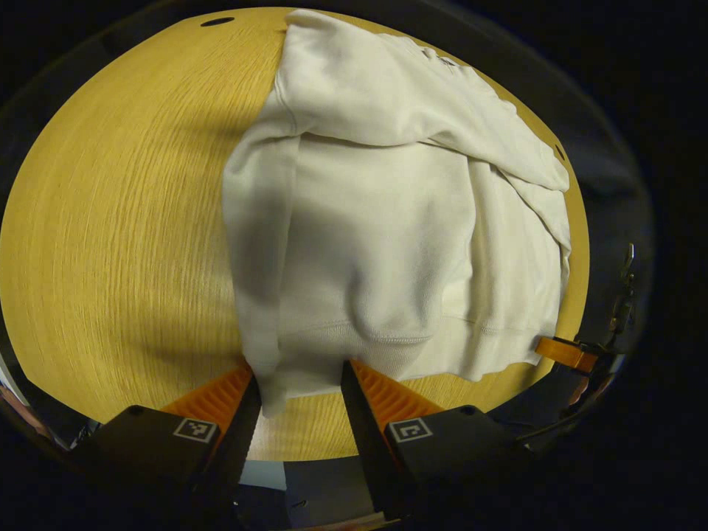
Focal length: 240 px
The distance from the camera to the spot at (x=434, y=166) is 13.5 centimeters.
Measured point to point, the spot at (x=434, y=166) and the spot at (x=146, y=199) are 18.3 centimeters apart.
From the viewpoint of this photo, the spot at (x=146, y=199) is 9.6 centimeters away.
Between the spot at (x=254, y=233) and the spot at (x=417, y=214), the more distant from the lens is the spot at (x=417, y=214).
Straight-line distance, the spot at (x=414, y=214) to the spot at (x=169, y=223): 14.4 centimeters.
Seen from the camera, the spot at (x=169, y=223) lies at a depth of 10.4 centimeters.
